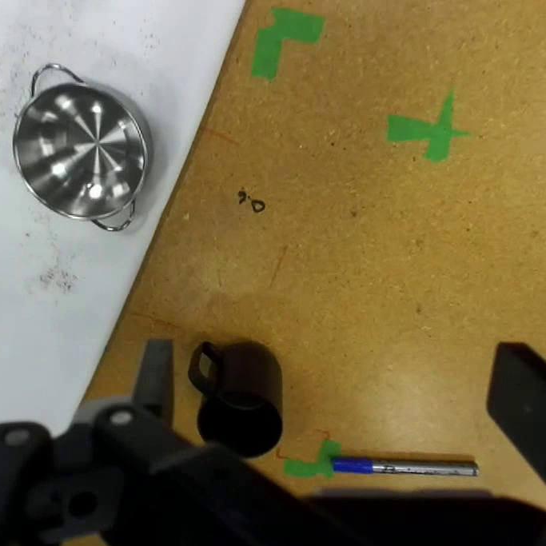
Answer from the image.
If the centre marker had to be moved to sit on the bowl at x=82, y=152, should the marker go right or left? left
Which half of the photo could be discarded by mistake without losing the bowl at x=82, y=152, right or left? right
